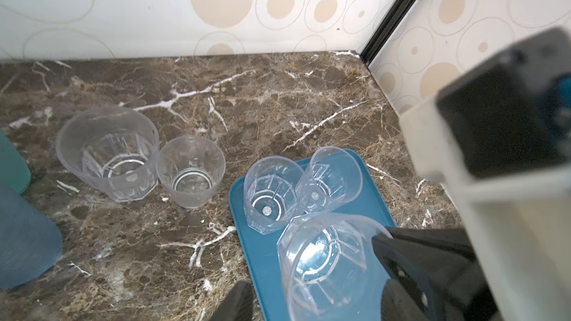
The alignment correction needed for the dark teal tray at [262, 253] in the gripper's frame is 7.5 centimetres to the left and 17.9 centimetres down.
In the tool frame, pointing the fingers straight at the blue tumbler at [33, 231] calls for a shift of 24.8 centimetres to the left and 6.0 centimetres down.
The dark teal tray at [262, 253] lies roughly 26.8 centimetres from the fingertips.
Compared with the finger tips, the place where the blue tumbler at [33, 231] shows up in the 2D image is higher.
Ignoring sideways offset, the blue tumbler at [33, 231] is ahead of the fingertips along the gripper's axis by 9.7 centimetres.
